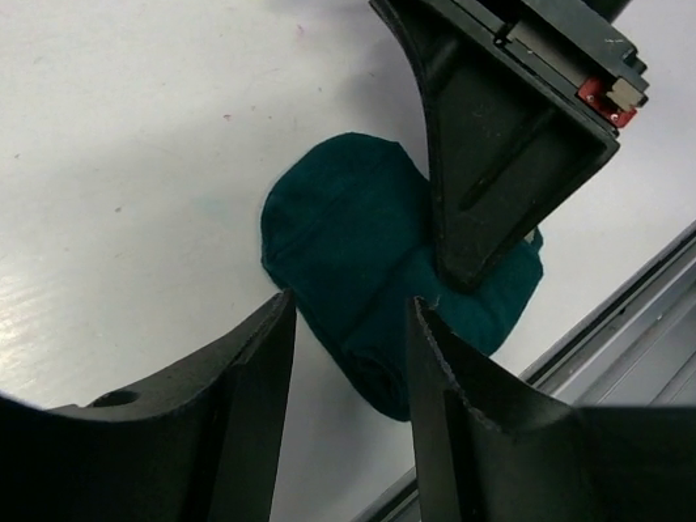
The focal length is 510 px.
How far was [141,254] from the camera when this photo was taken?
0.589 ft

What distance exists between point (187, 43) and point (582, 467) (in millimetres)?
213

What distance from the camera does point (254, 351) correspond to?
10.1 cm

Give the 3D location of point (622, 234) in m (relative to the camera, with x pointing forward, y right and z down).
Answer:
(0.284, 0.156, -0.015)

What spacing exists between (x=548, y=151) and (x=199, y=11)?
0.150 meters

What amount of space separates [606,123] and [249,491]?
0.147 metres

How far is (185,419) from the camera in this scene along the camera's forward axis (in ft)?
0.212

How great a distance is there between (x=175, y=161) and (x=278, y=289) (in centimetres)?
6.1

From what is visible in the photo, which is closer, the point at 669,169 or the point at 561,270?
the point at 561,270

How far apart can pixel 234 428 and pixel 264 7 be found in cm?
19.5

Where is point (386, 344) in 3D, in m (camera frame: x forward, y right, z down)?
(0.186, 0.014, 0.030)

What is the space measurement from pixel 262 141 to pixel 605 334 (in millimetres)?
196

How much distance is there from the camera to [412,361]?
0.415 feet

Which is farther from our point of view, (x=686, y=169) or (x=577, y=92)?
(x=686, y=169)

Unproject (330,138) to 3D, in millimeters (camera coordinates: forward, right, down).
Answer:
(219, -7, -53)

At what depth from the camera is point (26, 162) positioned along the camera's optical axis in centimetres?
17.1

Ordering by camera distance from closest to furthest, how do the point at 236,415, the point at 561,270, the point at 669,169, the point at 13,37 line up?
1. the point at 236,415
2. the point at 13,37
3. the point at 561,270
4. the point at 669,169

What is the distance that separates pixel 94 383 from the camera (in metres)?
0.165

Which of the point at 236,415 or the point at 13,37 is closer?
the point at 236,415

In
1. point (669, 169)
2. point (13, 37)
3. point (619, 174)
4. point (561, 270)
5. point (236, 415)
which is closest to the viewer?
point (236, 415)

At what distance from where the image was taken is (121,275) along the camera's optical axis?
0.575 feet

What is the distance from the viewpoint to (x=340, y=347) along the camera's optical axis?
0.193 meters

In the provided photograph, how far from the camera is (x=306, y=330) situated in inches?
7.75
